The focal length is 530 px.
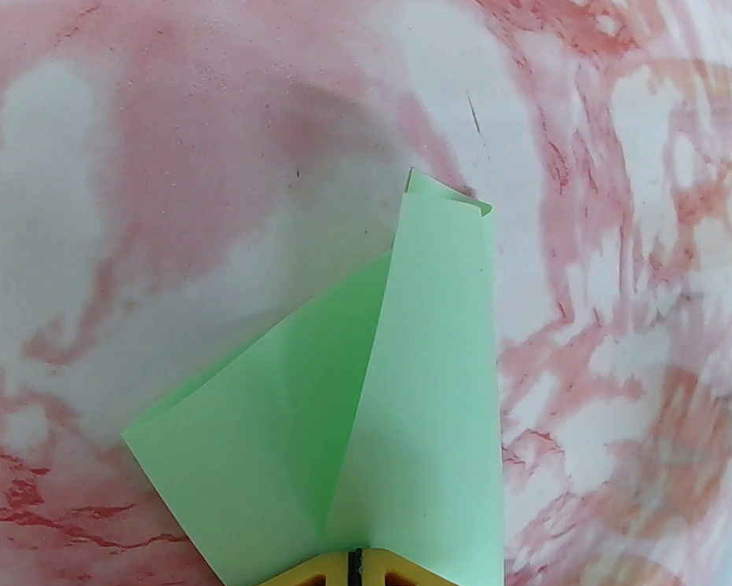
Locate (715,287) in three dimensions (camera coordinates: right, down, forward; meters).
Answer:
(0.184, -0.004, 0.232)

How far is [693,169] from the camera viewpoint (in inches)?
7.76

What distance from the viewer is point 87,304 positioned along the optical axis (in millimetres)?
61

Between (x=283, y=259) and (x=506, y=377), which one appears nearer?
(x=283, y=259)

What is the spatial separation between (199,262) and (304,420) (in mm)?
30

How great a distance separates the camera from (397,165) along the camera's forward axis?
9.1 centimetres

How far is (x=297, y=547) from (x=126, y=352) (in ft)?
0.142

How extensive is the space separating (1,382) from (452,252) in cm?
7.9

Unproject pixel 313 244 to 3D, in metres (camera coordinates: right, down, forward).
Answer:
(-0.008, -0.007, 0.082)

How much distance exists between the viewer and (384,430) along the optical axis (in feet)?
0.298

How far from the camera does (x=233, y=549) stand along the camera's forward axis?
7.5cm

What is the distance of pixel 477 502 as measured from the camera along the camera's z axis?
0.351ft

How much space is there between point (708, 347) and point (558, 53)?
7.56 inches

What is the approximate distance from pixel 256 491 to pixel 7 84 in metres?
0.069

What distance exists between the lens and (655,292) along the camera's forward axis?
0.558 feet

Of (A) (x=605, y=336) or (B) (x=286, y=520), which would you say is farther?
(A) (x=605, y=336)

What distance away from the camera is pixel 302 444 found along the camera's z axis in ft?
0.267

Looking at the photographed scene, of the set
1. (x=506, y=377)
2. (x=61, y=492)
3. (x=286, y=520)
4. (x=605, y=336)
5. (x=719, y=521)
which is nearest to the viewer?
(x=61, y=492)

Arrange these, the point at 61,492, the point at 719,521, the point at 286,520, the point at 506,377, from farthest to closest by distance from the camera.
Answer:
the point at 719,521 > the point at 506,377 > the point at 286,520 > the point at 61,492

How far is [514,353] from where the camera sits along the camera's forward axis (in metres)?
0.117

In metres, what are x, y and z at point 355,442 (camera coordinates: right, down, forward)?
(-0.002, 0.025, 0.088)

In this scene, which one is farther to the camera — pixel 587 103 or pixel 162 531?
pixel 587 103

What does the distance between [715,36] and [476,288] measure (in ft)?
0.954
